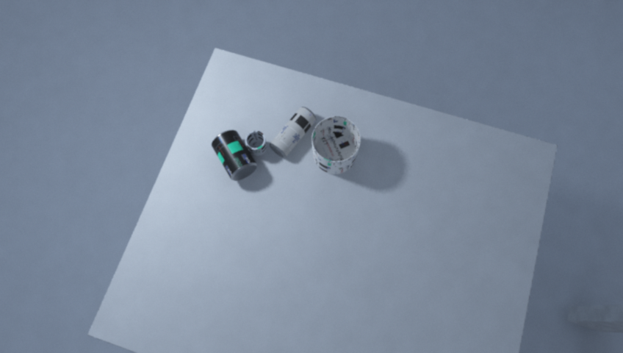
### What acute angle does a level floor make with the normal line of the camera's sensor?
73°.

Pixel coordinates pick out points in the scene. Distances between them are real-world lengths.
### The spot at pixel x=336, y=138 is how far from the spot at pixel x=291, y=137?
0.12 m.

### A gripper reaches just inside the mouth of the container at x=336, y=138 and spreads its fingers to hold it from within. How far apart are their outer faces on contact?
0.11 m.

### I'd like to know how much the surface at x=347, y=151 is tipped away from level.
0°.

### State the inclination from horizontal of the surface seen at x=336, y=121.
89°.

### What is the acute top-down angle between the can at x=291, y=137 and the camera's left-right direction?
52°.

